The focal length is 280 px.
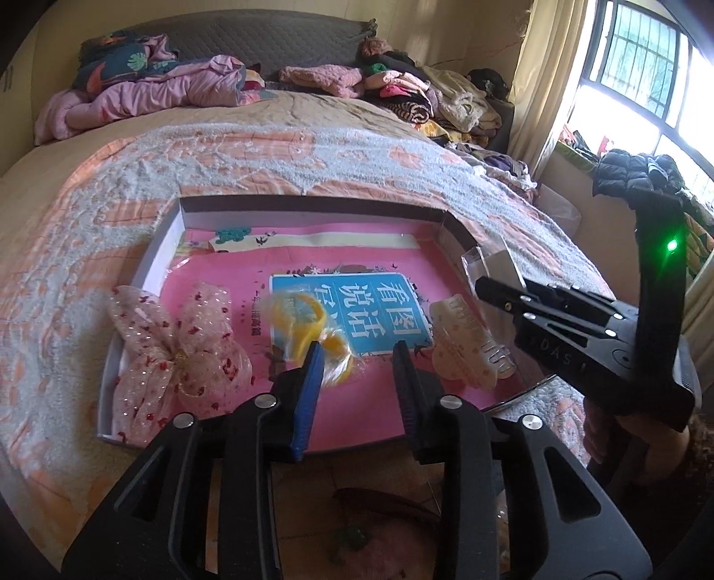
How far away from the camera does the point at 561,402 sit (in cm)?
17.9

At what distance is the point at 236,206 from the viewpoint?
24.5 centimetres

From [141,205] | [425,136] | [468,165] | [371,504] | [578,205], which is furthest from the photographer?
[578,205]

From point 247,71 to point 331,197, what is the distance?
1657mm

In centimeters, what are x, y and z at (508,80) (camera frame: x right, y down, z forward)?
(108.2, -145.5, 132.8)

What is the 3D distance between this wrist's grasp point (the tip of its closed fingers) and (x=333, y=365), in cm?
3.6

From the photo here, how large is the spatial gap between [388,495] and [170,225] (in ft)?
0.86

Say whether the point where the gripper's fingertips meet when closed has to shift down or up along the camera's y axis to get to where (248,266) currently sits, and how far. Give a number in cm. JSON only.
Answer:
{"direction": "up", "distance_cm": 5.0}

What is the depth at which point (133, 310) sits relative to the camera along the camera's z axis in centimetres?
12.7

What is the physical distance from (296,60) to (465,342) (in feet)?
6.30

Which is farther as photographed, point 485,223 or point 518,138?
point 518,138

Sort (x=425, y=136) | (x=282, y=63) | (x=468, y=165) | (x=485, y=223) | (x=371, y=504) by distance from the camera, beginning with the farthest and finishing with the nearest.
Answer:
1. (x=282, y=63)
2. (x=425, y=136)
3. (x=468, y=165)
4. (x=485, y=223)
5. (x=371, y=504)

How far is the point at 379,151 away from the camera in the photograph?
555 millimetres

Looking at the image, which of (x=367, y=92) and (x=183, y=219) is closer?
(x=183, y=219)

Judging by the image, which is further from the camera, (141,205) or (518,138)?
(518,138)

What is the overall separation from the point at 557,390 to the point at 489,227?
280mm

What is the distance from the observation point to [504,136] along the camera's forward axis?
1.43m

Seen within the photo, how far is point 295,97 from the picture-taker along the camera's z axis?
1040 mm

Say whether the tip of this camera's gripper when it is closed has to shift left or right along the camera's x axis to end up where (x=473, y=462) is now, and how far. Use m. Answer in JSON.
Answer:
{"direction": "right", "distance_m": 0.028}

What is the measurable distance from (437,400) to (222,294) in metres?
0.13

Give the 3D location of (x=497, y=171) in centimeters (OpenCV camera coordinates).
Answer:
(68.5, -54.9, 113.1)

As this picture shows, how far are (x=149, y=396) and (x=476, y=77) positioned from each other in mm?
2296

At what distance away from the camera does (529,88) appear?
3.815 ft

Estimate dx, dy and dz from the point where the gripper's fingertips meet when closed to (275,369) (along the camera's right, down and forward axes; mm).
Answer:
(-51, 19, 32)

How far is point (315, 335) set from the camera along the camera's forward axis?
0.17 m

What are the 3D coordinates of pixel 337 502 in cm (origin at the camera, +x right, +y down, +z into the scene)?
(-1.0, 11.6, 11.2)

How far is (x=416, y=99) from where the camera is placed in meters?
1.28
